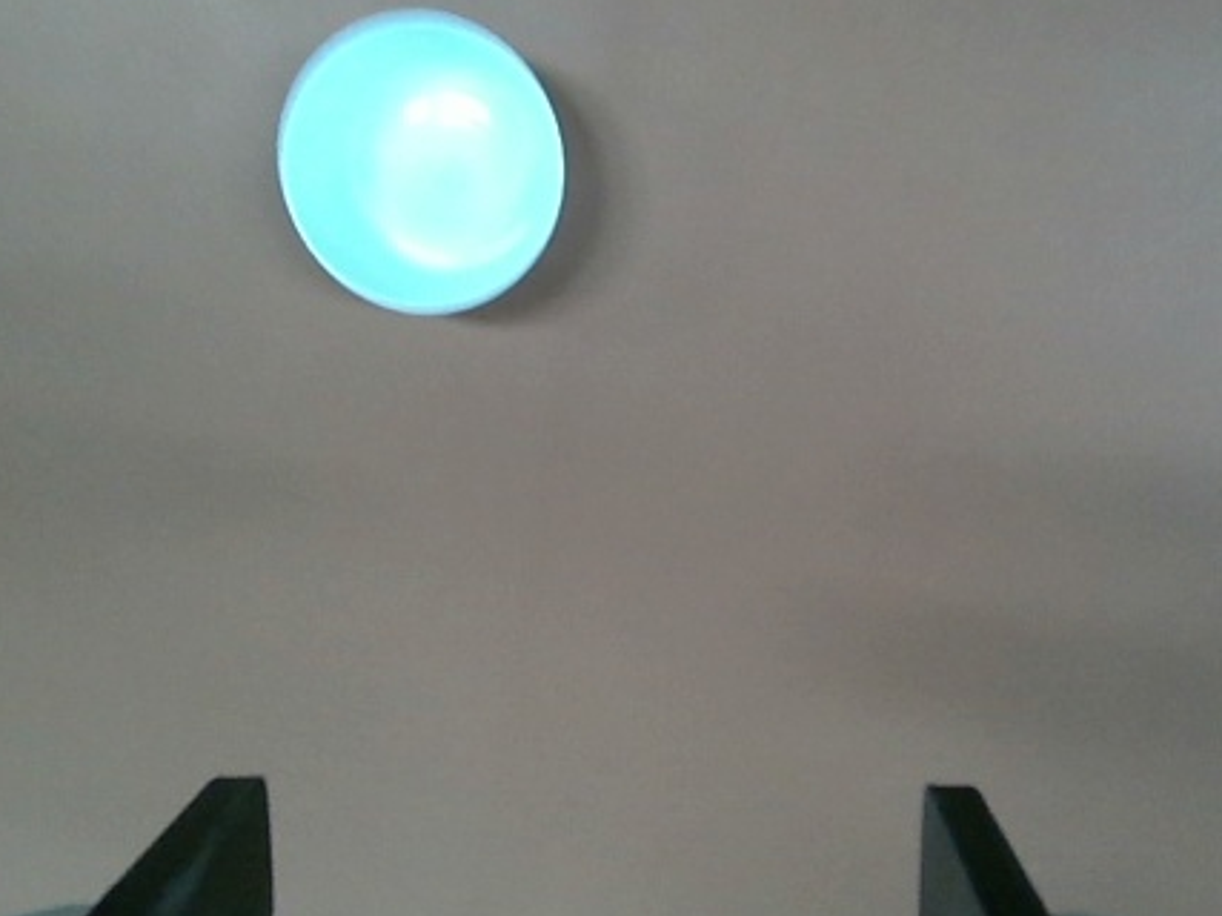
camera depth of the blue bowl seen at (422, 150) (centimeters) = 49
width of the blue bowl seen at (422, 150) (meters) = 0.12
